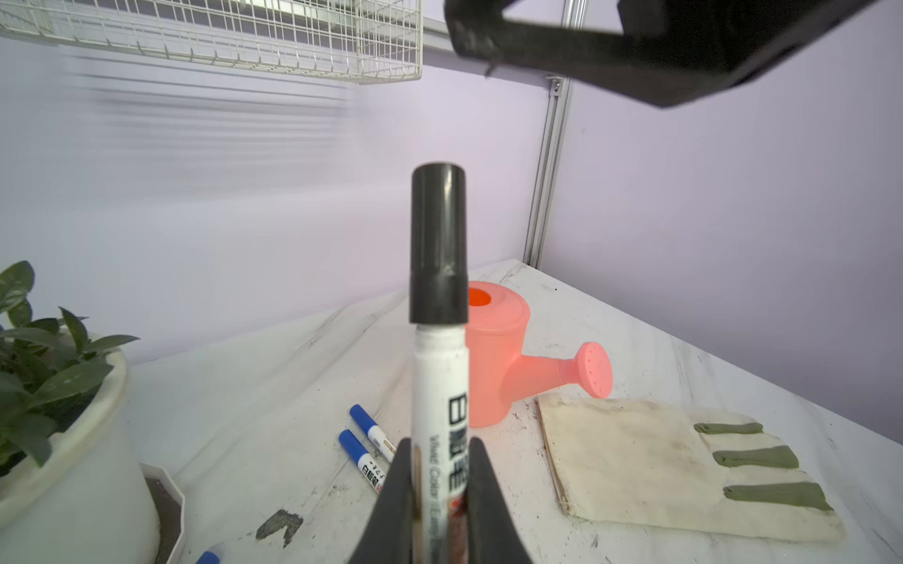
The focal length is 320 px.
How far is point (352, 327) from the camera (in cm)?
47.6
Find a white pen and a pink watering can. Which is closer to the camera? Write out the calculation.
White pen: pixel (431, 392), depth: about 6.8 cm
Pink watering can: pixel (509, 377), depth: about 31.2 cm
Depths: 6.8 < 31.2
Closer: white pen
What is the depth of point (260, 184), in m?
0.400
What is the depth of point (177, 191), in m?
0.355
